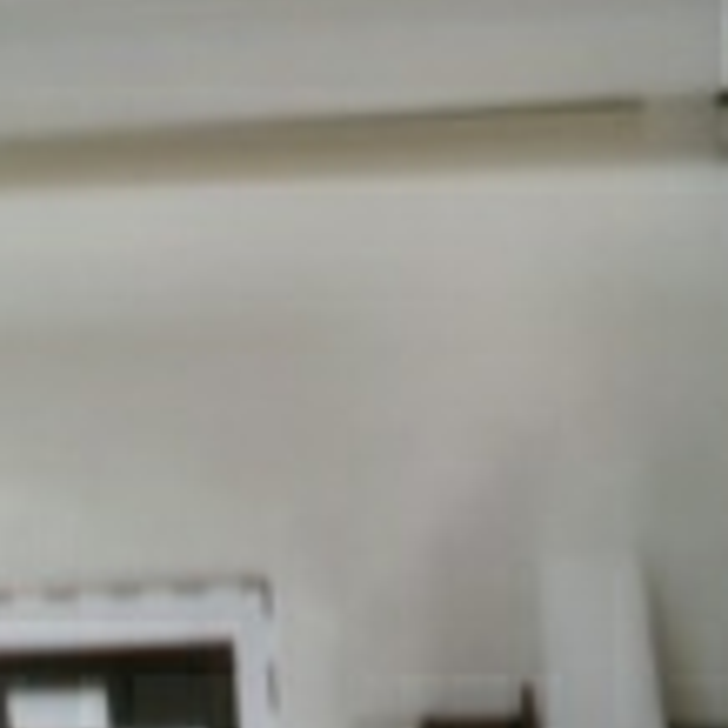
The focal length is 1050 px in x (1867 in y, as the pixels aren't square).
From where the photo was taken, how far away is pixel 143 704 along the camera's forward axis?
0.376 ft

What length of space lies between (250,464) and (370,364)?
13 mm

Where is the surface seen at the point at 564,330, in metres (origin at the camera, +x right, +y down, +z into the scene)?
(0.019, -0.002, 0.100)

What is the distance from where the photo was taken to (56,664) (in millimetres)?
114

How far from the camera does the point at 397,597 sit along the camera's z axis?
109 millimetres

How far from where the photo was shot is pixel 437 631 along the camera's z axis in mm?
109

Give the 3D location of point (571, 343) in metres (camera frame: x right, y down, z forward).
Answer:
(0.020, -0.001, 0.100)

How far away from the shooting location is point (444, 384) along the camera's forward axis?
10.3 cm

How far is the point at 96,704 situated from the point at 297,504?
0.03 meters

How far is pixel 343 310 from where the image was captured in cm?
10.2

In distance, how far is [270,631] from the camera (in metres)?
0.11

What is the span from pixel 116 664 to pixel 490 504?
0.04m

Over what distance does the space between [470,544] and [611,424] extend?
1.6cm

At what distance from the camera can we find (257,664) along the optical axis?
0.11 meters

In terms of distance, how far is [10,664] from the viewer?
0.12m

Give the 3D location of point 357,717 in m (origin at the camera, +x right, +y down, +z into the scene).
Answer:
(-0.001, 0.021, 0.113)

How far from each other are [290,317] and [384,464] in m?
0.01
